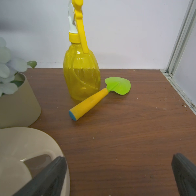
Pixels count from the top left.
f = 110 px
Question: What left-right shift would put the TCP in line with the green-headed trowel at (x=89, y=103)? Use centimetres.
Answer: 5.8cm to the left

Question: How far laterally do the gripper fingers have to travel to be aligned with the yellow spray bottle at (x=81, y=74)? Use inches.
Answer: 2.9in to the left

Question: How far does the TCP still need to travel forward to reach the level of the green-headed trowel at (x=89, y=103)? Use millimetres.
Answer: 154mm

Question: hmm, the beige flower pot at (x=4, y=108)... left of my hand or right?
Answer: left

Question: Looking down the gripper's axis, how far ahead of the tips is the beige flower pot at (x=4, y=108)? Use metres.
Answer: 0.090m

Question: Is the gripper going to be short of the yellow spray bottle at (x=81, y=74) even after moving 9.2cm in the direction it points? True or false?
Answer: true

